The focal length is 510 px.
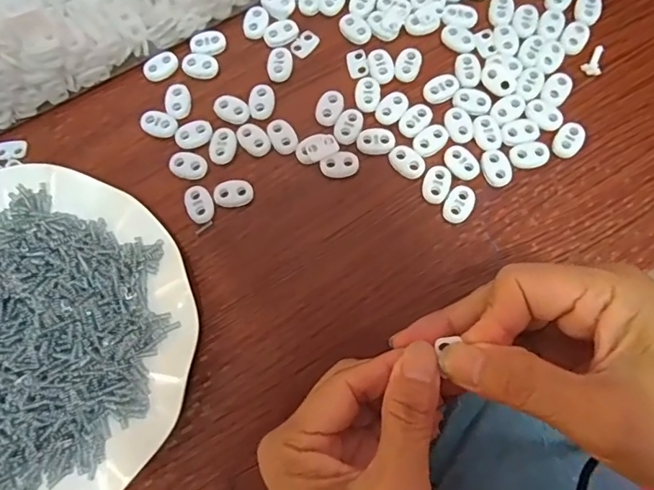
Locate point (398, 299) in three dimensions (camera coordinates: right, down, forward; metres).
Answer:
(0.040, 0.030, 0.283)

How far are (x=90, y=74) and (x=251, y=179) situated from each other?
0.120 metres

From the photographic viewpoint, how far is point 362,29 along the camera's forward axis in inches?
12.62

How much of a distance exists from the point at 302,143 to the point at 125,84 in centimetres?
12.4

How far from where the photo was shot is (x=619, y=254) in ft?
0.936

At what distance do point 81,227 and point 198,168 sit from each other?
2.83 inches

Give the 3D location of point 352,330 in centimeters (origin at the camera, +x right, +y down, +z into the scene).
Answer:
(1.4, 4.7, 27.9)

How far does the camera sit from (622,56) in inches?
12.45

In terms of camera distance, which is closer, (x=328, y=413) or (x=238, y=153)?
(x=328, y=413)

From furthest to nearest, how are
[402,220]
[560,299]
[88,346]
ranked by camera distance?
[402,220]
[88,346]
[560,299]

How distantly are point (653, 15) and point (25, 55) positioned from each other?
38.1cm

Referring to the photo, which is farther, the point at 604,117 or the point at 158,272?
the point at 604,117

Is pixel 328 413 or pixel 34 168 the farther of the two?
pixel 34 168

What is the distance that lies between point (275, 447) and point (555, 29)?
0.959ft

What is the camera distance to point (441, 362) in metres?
0.211

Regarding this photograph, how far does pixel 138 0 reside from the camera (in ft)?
1.012

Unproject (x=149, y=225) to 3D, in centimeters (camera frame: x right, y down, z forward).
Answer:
(-9.5, -1.1, 27.2)

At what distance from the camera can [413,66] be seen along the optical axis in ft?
1.031

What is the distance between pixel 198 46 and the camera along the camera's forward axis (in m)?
0.322

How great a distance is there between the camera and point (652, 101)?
30.9cm

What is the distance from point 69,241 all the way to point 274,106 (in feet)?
0.461

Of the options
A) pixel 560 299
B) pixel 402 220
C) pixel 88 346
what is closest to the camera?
pixel 560 299

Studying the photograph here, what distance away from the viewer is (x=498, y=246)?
289mm
